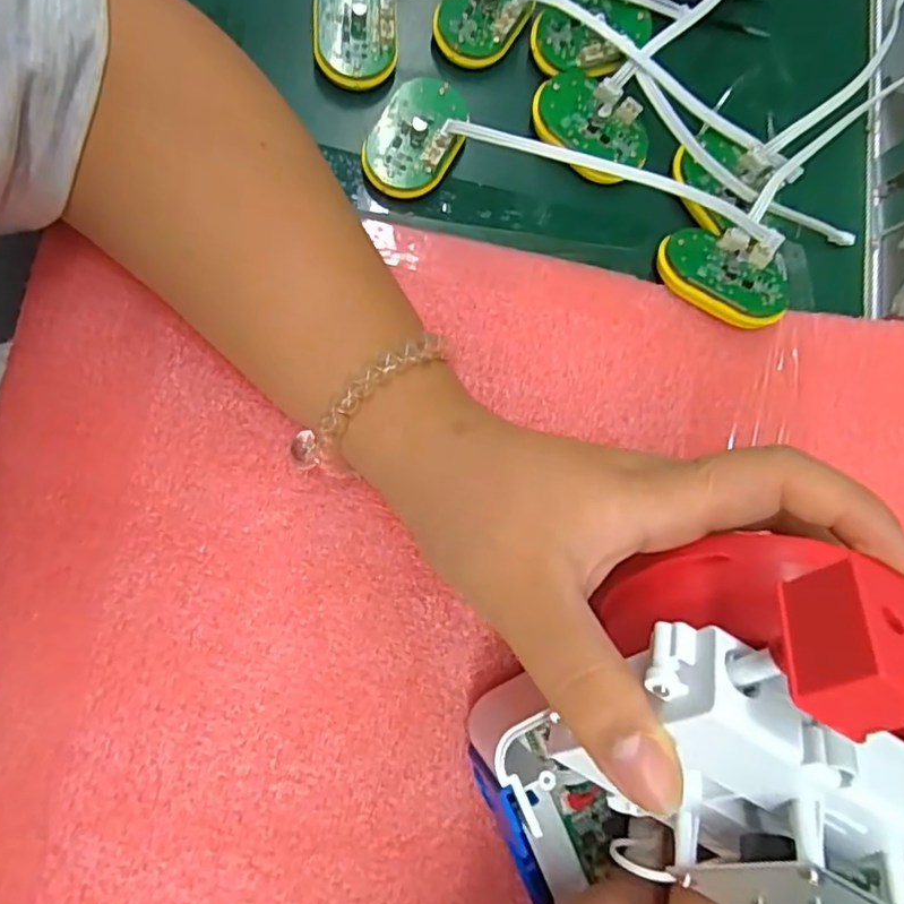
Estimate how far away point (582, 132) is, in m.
0.266
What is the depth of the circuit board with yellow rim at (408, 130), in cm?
26.6
